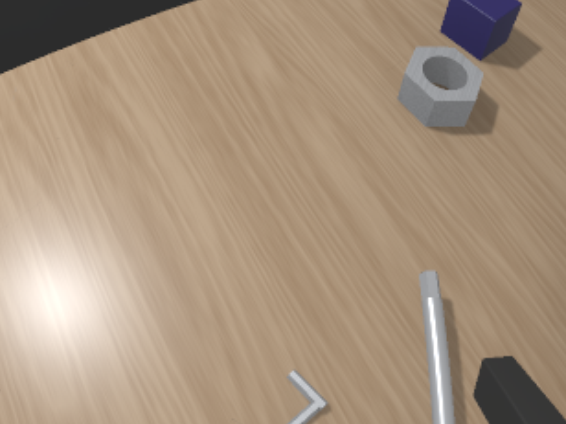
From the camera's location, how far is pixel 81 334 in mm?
180

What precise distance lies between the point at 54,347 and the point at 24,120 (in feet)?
0.35

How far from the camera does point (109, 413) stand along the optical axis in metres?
0.17

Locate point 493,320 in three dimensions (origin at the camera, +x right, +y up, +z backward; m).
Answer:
(0.076, -0.039, -0.189)

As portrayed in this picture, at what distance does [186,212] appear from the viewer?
0.21 m

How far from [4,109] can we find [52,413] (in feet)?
0.46

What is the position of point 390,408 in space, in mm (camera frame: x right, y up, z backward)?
(35, -64, -172)

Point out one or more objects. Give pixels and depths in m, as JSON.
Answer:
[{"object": "nut", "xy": [445, 74], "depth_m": 0.240}, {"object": "screwdriver", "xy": [441, 399], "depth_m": 0.159}, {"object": "cube", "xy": [480, 17], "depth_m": 0.239}]

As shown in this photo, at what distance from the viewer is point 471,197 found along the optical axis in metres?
0.21

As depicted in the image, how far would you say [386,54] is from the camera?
254 millimetres

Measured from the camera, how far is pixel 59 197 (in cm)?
20.7

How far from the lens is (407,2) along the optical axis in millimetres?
276

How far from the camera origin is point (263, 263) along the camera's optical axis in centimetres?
19.7
